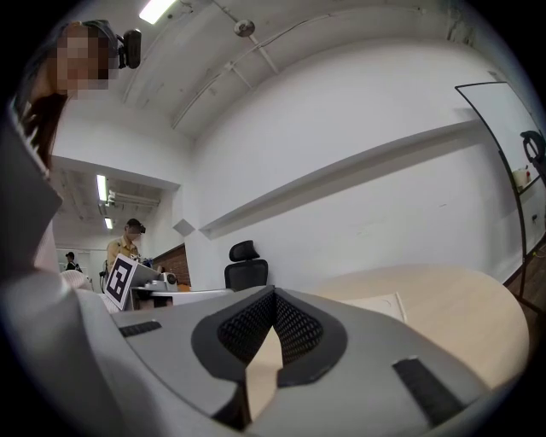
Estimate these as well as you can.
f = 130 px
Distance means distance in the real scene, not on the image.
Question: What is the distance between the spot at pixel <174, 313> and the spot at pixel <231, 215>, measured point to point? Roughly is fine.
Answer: Roughly 1277 millimeters.

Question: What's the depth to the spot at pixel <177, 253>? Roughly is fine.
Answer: It's about 2148 millimeters away.

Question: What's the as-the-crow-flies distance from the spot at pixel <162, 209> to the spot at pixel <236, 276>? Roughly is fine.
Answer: About 2805 millimeters, straight-line.

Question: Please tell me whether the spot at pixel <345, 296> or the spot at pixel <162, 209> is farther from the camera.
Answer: I'd go with the spot at pixel <162, 209>.

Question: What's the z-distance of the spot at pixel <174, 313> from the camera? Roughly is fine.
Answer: It's about 56 millimeters away.

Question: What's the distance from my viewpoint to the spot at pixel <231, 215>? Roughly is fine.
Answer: Roughly 1271 millimeters.

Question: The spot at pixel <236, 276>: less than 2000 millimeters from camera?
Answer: yes

